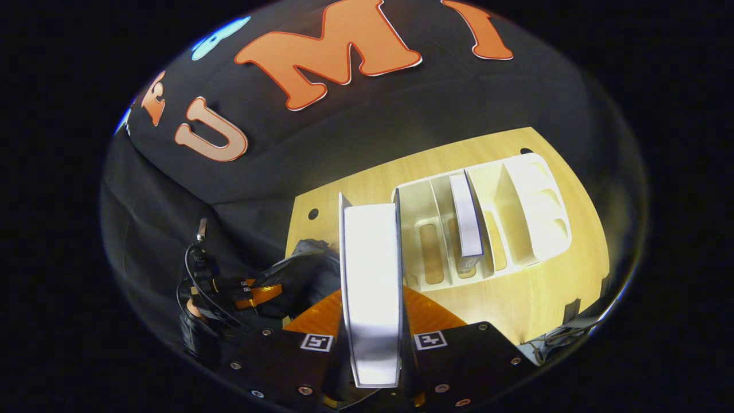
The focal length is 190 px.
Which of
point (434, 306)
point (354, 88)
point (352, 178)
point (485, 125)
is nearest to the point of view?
point (434, 306)

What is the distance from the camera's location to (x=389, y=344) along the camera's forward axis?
0.294ft

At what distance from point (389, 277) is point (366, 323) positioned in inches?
1.50

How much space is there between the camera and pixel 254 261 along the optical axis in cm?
92.6

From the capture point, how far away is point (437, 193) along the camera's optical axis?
378mm

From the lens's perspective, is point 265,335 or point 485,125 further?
point 485,125

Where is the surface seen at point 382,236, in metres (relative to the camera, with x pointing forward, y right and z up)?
(0.113, 0.009, -0.017)

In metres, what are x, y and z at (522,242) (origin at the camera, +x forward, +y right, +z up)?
(0.271, 0.313, -0.072)

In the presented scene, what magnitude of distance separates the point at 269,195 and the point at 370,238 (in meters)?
0.841

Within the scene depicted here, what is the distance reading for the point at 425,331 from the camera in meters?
0.072

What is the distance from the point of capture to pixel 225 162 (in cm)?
53.1

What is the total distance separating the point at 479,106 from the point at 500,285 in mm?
558

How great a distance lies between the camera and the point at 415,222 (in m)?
0.496

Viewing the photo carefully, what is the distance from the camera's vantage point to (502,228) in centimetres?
37.8

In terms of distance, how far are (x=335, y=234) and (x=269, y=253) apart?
0.625 m

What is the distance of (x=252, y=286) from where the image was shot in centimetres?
30.4

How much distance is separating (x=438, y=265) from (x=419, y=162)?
0.392 m

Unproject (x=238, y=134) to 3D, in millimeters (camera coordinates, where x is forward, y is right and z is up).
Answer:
(433, -413, 278)

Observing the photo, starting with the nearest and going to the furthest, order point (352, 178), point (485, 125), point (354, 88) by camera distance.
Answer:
point (354, 88)
point (485, 125)
point (352, 178)

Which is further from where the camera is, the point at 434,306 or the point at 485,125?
the point at 485,125

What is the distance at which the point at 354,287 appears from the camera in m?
0.105

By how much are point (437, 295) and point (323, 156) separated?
0.597m

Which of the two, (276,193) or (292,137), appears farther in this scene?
(276,193)
